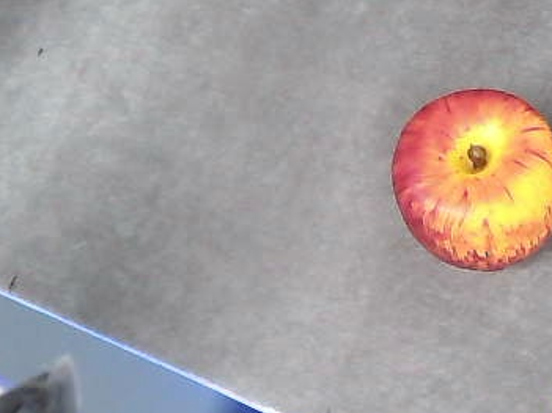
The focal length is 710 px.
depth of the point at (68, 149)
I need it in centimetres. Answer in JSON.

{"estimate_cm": 45.8}

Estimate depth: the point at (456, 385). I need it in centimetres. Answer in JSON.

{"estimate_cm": 31.0}

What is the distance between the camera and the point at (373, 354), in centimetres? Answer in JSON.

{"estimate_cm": 33.2}

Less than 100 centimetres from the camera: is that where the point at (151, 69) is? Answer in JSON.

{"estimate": true}

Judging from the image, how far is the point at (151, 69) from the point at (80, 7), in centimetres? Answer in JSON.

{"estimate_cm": 8.5}

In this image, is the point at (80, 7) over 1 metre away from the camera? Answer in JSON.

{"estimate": false}

